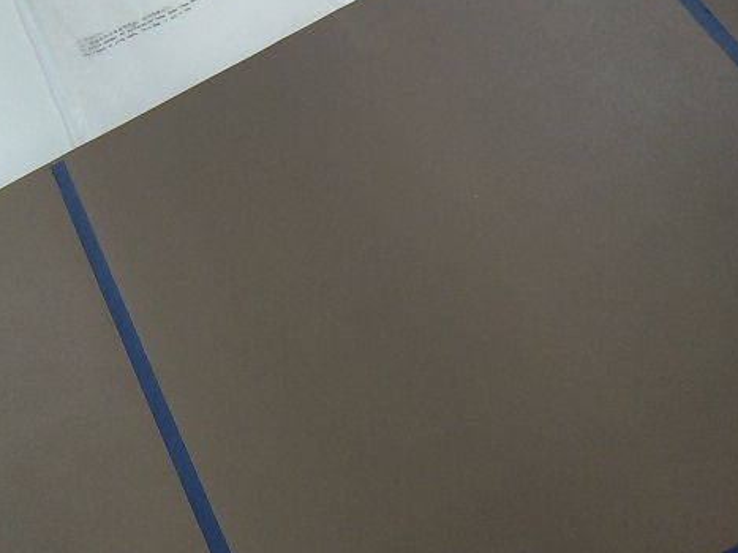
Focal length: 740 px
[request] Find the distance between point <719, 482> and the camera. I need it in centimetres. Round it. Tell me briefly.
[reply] 37 centimetres.
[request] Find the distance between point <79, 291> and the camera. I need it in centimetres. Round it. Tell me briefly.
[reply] 45 centimetres.
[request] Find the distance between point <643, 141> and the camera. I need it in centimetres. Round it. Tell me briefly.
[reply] 44 centimetres.
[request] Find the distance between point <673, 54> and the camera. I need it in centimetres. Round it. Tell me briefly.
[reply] 46 centimetres.
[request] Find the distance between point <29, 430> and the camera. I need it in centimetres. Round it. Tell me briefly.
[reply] 43 centimetres.
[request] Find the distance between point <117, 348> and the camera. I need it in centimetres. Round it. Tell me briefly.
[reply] 44 centimetres.
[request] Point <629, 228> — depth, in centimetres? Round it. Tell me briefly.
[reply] Approximately 42 centimetres.
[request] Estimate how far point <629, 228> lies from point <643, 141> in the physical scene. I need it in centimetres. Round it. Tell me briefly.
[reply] Just about 6 centimetres.
